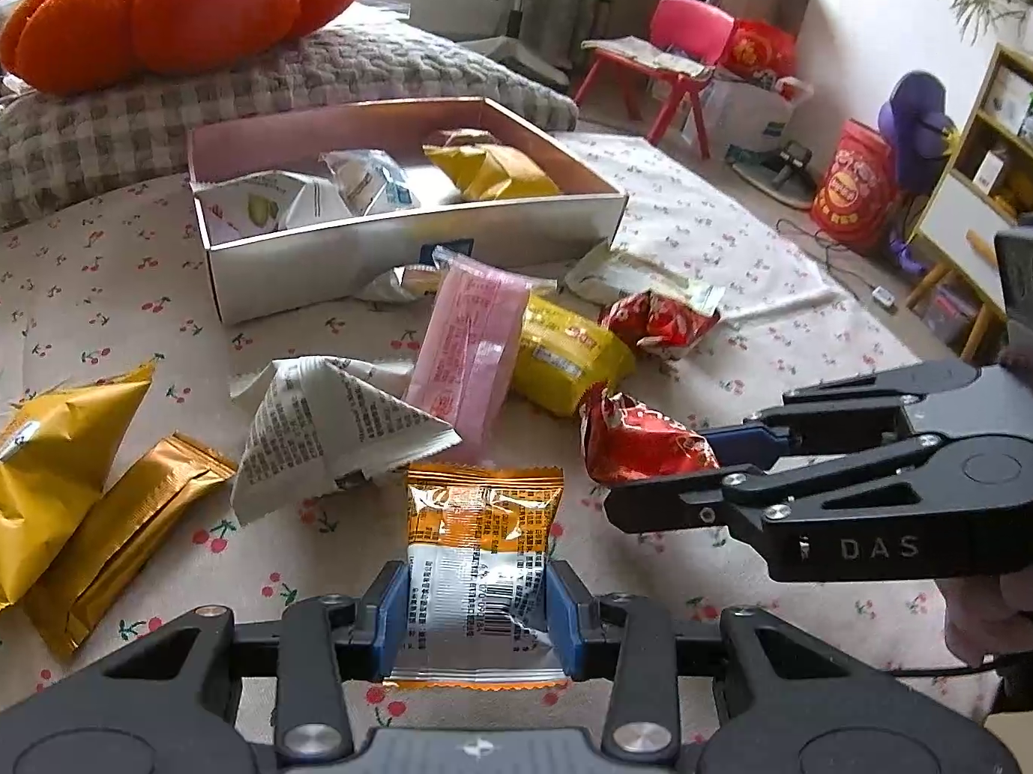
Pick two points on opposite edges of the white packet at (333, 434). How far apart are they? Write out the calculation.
Real span: about 4.6 cm
Endpoints: (306, 357), (351, 486)
Span in the image = sqrt((351 - 306)^2 + (486 - 357)^2) = 137 px
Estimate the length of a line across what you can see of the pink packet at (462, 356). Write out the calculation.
Real span: about 3.8 cm
Endpoints: (421, 348), (513, 366)
Span in the image = sqrt((513 - 421)^2 + (366 - 348)^2) = 94 px
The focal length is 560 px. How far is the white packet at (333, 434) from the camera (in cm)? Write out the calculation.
Depth = focal length * real span / span in the image = 560 * 4.6 / 137 = 18.8 cm
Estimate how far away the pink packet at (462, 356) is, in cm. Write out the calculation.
Depth = focal length * real span / span in the image = 560 * 3.8 / 94 = 22.6 cm
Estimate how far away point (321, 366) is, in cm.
17.6
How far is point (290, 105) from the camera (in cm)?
38.5
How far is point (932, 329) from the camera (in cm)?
110.0
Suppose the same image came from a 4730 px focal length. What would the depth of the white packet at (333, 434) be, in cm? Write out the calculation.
Depth = focal length * real span / span in the image = 4730 * 4.6 / 137 = 158.8 cm
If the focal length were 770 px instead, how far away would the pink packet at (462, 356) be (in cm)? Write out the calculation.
Depth = focal length * real span / span in the image = 770 * 3.8 / 94 = 31.1 cm
